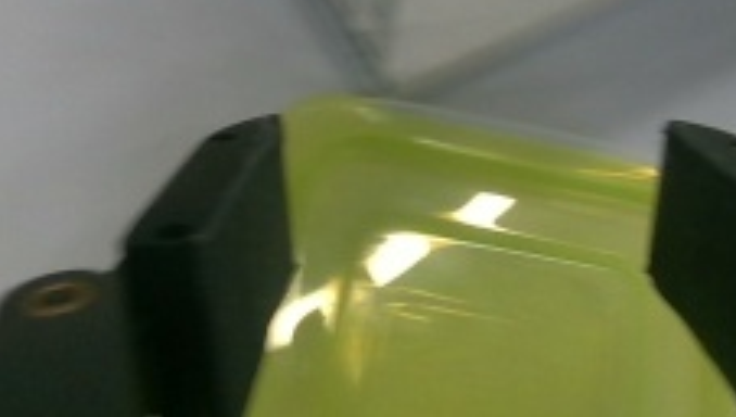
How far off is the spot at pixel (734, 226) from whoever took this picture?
approximately 87mm
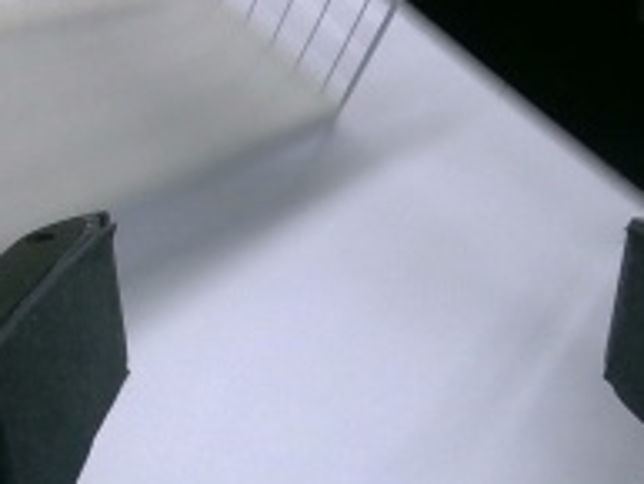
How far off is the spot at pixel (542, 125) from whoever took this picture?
approximately 631mm
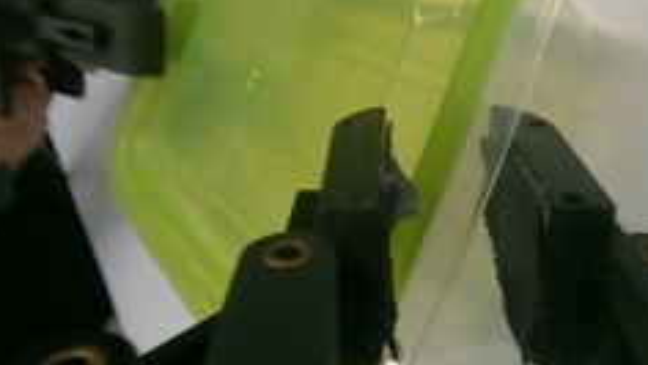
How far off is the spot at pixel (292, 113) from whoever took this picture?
approximately 223mm
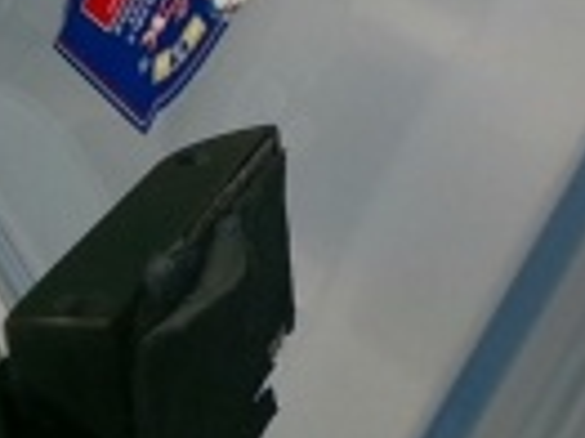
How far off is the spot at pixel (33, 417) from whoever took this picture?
approximately 72mm
